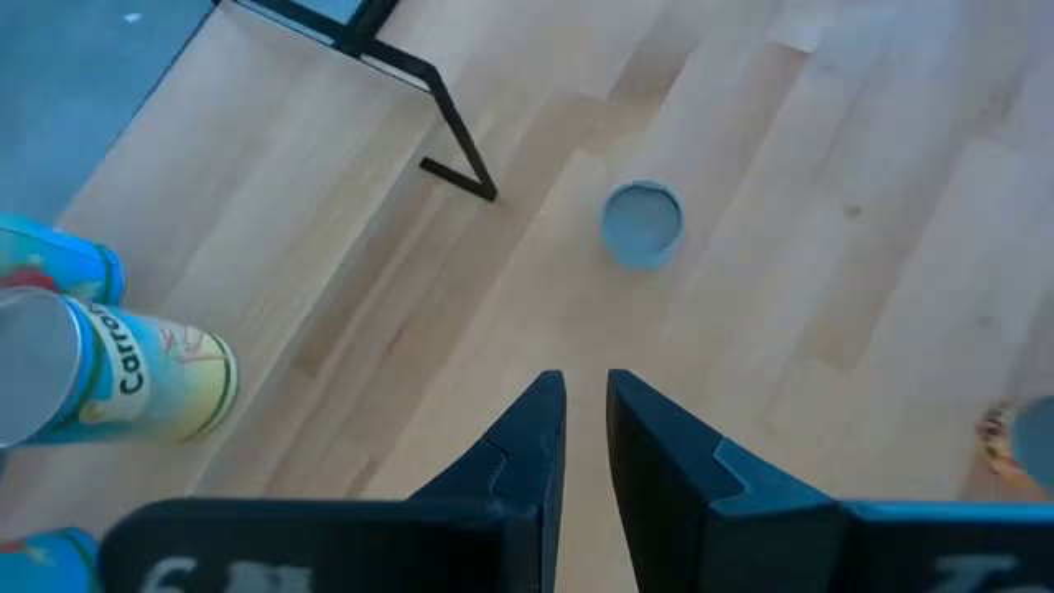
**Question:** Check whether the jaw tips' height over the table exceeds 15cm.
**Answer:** Yes.

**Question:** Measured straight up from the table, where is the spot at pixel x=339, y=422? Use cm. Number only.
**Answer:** 0.0

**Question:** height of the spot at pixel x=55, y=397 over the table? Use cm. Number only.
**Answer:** 24.4

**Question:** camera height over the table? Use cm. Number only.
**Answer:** 43.6

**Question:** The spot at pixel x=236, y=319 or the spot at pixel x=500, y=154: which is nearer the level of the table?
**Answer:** spot at pixel x=500, y=154

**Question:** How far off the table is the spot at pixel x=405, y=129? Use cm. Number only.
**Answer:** 14.9

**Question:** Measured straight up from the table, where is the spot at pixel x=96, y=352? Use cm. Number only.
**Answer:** 23.7

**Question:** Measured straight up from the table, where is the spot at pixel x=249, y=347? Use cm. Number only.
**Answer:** 14.8

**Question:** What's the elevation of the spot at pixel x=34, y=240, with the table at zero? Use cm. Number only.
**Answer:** 20.2

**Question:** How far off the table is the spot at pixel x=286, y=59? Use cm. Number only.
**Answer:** 14.9

